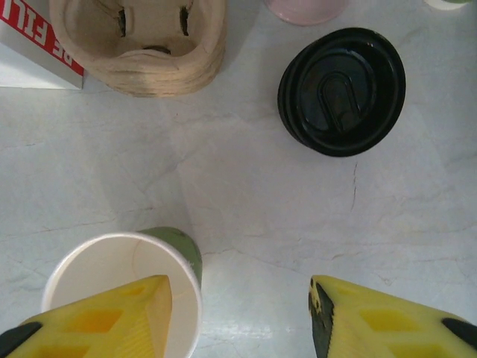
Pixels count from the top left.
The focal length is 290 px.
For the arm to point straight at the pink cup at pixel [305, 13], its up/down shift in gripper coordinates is 0.09 m up.
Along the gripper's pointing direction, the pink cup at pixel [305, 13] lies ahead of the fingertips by 0.24 m.
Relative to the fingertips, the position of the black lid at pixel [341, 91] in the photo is higher.
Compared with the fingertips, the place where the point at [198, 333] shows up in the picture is lower.
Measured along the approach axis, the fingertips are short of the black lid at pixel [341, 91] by 0.16 m.
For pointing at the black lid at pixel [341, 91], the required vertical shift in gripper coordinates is up.
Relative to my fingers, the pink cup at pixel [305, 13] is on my right.
